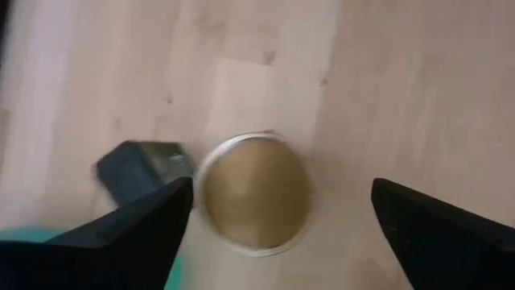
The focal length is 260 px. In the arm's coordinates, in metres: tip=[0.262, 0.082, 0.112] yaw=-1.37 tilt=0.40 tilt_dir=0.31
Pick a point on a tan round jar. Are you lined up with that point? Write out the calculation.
Tan round jar: at (257, 193)
Going straight down, the gripper lands at: (282, 189)
Offset right in the image ≈ -0.013 m
Offset up in the image ≈ -0.002 m
Image right, in the arm's axes = (cos(yaw), sin(yaw)) = (cos(-1.37), sin(-1.37)) = (0.199, -0.980)
Image up, in the arm's axes = (-sin(yaw), cos(yaw)) = (0.980, 0.199)
Move = offset right · image right + offset up · image up = -0.013 · (0.199, -0.980) + (-0.002) · (0.980, 0.199) = (-0.005, 0.012) m
Target = tip + move = (0.262, 0.082) + (-0.005, 0.012) = (0.257, 0.094) m
Length of the move = √((-0.005)² + 0.012²) = 0.013 m
Lined up (within 0.02 m)? 0.013 < 0.02, so yes
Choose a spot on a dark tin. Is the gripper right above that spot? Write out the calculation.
Dark tin: at (142, 164)
Going straight down, the gripper lands at: (282, 189)
Offset right in the image ≈ -0.081 m
Offset up in the image ≈ 0.012 m
Image right, in the arm's axes = (cos(yaw), sin(yaw)) = (cos(-1.37), sin(-1.37)) = (0.199, -0.980)
Image up, in the arm's axes = (-sin(yaw), cos(yaw)) = (0.980, 0.199)
Move = offset right · image right + offset up · image up = -0.081 · (0.199, -0.980) + 0.012 · (0.980, 0.199) = (-0.004, 0.082) m
Target = tip + move = (0.262, 0.082) + (-0.004, 0.082) = (0.258, 0.164) m
Length of the move = √((-0.004)² + 0.082²) = 0.082 m
Lined up (within 0.02 m)? 0.082 ≥ 0.02, so no
